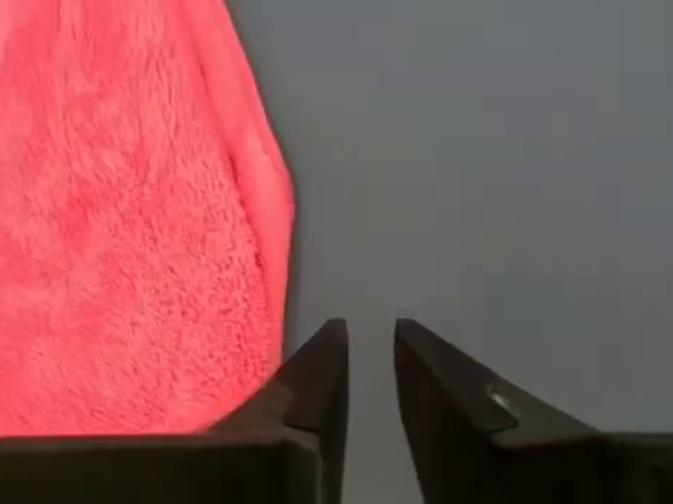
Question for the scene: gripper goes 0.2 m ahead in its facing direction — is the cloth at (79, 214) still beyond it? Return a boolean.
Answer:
False
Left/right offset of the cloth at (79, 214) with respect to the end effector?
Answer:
0.103 m left
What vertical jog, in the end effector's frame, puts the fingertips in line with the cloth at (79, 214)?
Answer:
0.013 m up
